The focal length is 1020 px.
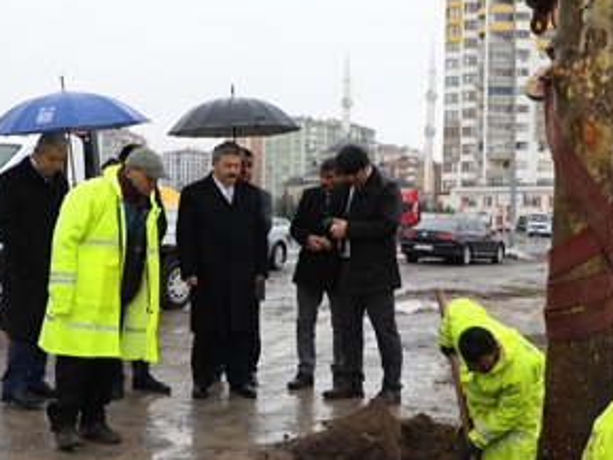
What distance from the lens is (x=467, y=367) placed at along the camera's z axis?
17.4ft

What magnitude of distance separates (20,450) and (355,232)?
284 cm

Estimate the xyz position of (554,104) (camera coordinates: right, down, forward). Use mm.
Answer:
(1058, -531, 4381)

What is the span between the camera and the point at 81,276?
586cm

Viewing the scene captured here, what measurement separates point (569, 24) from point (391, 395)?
3768mm

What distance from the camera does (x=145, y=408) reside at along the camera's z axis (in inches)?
281

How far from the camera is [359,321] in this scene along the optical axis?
7561mm

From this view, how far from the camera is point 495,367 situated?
5.02 meters

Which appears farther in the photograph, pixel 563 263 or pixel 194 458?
pixel 194 458

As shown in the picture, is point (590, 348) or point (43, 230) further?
point (43, 230)

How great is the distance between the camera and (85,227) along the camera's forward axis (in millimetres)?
5896

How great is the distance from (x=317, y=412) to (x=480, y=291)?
41.9 ft

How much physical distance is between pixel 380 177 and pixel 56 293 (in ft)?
9.08

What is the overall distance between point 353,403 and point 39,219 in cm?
260

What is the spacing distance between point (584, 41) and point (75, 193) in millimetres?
3040

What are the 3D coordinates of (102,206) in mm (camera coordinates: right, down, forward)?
(-1197, -136, 5967)

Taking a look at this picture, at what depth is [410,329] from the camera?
12.6 metres

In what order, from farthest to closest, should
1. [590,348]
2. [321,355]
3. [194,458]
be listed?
[321,355]
[194,458]
[590,348]

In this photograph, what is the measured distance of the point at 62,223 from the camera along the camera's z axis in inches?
232

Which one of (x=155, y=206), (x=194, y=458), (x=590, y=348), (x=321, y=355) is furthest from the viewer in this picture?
(x=321, y=355)

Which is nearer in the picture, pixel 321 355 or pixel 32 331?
pixel 32 331

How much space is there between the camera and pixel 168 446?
19.6 ft

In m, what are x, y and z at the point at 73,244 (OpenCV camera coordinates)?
(-1.35, 0.09, 5.85)
